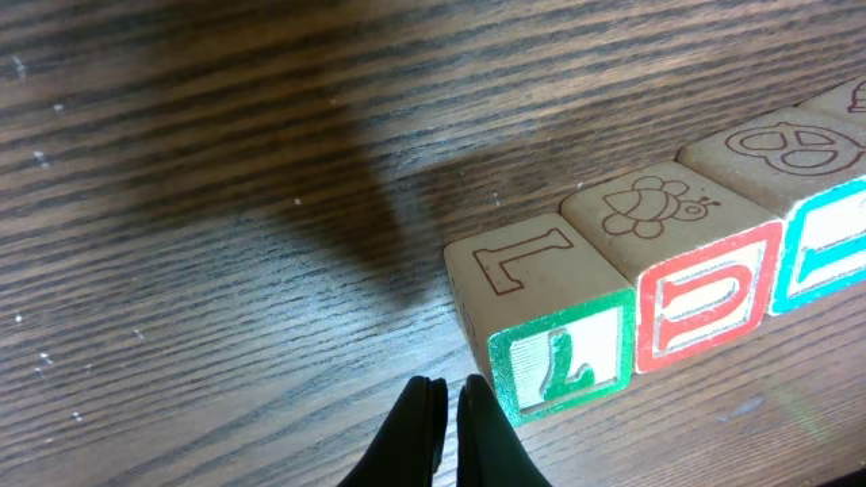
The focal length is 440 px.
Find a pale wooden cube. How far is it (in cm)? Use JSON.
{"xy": [786, 157], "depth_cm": 8.8}
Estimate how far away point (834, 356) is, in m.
0.171
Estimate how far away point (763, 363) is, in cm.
16.2
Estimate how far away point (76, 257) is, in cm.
8.3
